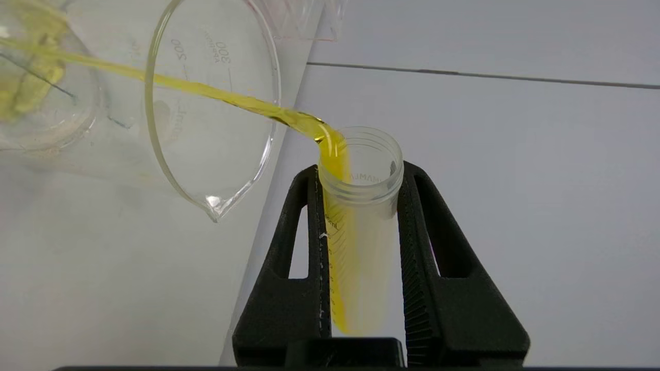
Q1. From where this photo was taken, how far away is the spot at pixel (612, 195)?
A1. 33.6 cm

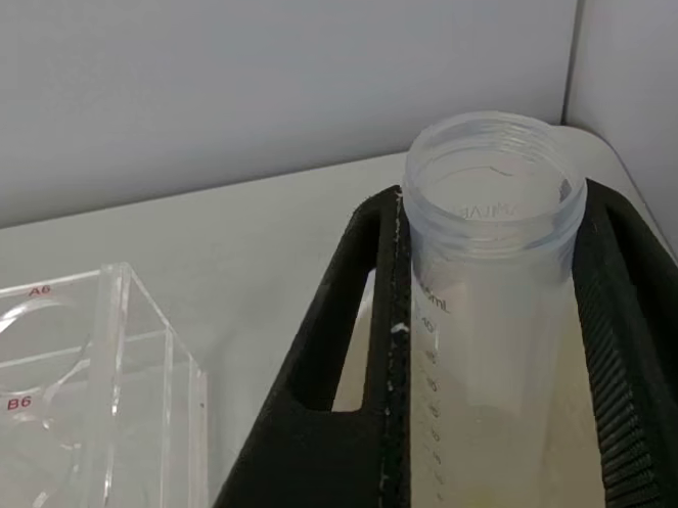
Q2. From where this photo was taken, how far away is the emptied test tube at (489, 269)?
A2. 11.0 cm

